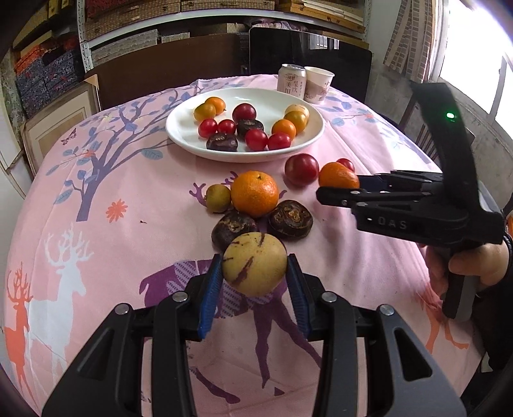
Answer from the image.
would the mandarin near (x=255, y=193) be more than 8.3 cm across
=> No.
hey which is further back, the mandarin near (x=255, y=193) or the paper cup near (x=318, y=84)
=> It would be the paper cup.
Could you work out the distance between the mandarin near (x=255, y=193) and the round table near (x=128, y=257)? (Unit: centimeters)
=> That's roughly 14.2 cm.
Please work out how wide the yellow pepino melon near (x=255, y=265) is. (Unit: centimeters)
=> I'd say 3.7 cm.
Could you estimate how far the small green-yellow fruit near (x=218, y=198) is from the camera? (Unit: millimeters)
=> I'd say 190 mm.
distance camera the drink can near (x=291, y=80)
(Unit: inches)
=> Its depth is about 13.8 in.
